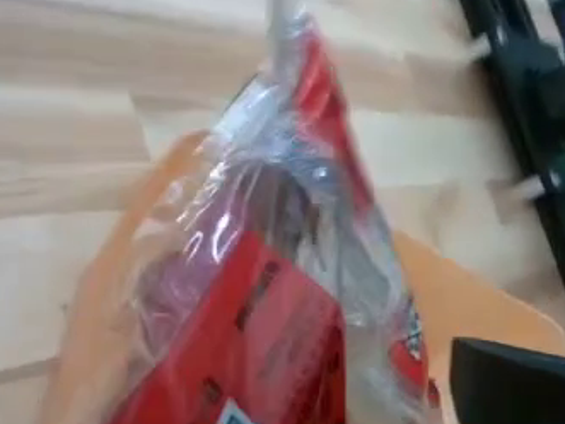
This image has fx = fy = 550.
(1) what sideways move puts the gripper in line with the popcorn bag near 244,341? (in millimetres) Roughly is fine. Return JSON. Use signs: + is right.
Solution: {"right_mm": -18}
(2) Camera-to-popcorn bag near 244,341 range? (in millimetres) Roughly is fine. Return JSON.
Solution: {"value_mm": 89}
